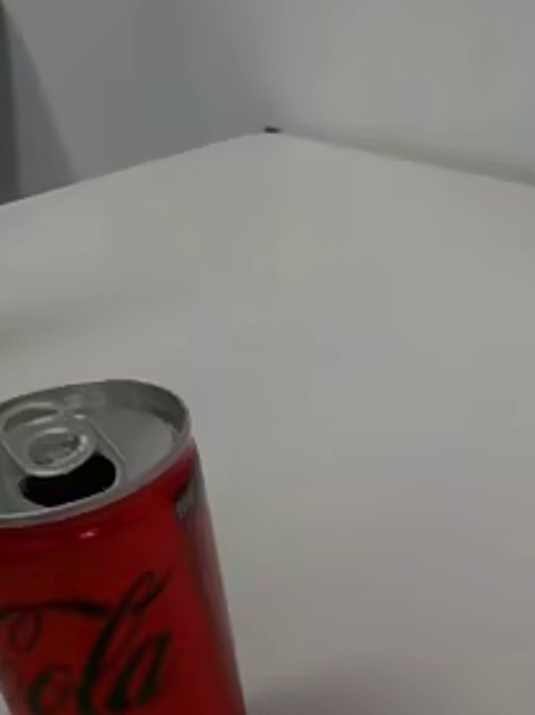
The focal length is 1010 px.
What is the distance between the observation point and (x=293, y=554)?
324mm

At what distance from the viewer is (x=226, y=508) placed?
14.08 inches

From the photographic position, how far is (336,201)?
693 millimetres

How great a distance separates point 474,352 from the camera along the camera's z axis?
447mm

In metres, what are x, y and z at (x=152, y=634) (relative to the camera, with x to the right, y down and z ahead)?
(-0.021, 0.051, 0.180)

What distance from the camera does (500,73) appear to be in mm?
678

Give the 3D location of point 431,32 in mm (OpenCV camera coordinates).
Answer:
(112, -220, 724)

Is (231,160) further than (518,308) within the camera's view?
Yes

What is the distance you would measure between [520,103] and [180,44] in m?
0.499

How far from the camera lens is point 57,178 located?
1.586 metres

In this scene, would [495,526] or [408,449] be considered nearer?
[495,526]

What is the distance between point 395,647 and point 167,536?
122 mm

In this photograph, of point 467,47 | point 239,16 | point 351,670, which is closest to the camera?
point 351,670

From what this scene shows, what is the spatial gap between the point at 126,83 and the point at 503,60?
65.2cm

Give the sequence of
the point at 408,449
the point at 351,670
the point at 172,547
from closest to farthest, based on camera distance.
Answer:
the point at 172,547 < the point at 351,670 < the point at 408,449

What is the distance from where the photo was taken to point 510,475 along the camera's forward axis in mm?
350

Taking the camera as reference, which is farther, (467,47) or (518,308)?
(467,47)

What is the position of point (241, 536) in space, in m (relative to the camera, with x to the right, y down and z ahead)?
(-0.009, 0.061, 0.338)

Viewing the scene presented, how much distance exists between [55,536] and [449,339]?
1.049 ft

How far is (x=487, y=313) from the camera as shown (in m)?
0.484

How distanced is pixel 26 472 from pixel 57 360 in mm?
331

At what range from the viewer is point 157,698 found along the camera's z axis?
0.185 meters

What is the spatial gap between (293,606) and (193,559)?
12.2 cm
